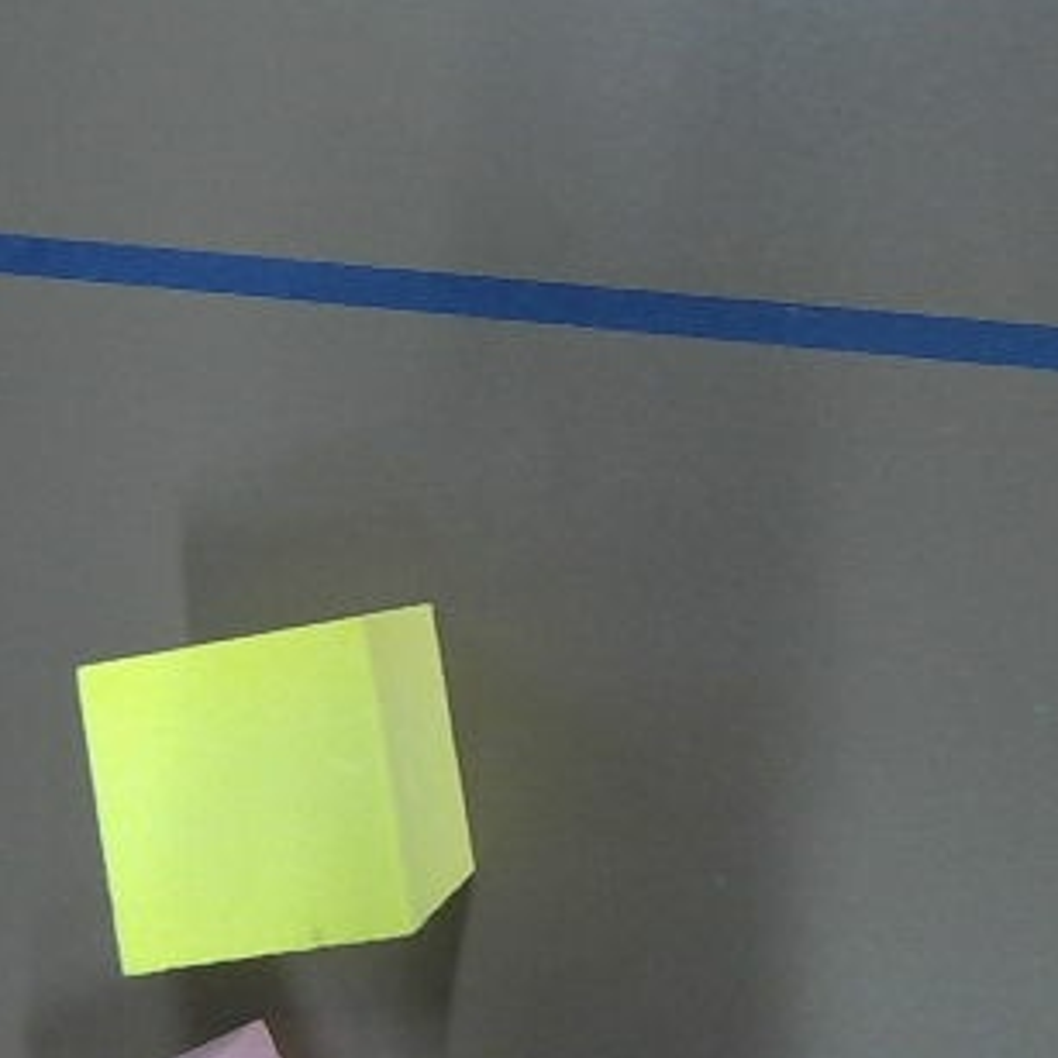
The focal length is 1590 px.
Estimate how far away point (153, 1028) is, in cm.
37.7
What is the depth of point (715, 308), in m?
0.371
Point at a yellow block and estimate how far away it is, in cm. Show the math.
Position in the image: (273, 770)
Edges: (102, 820), (456, 763)
Size in the image = √((456 − 102)² + (820 − 763)²) = 359 px
Actual size ≈ 7.7 cm
Distance from the camera = focal length × actual size / size in the image = 1590 × 7.7 / 359 = 34.1 cm
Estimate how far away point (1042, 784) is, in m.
0.354
